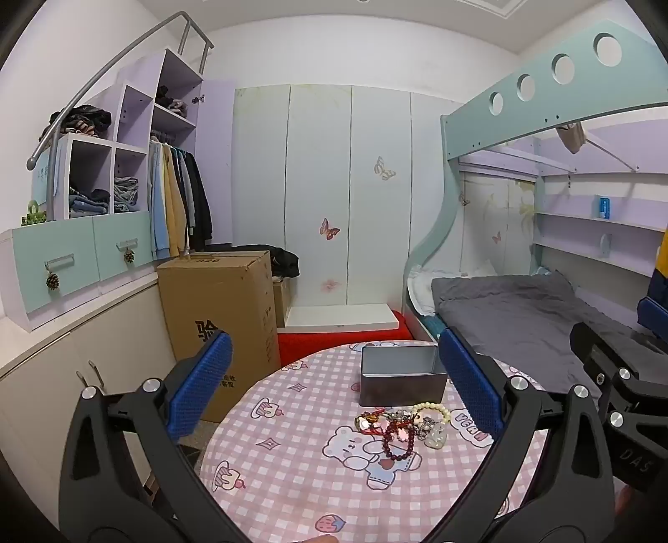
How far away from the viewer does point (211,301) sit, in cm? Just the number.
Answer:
89.3
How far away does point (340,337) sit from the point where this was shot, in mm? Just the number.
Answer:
1326
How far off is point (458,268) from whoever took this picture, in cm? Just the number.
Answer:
165.0
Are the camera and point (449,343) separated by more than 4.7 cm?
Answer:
yep
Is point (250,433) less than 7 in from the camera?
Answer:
nope
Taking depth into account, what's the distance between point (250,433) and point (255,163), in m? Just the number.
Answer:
1.493
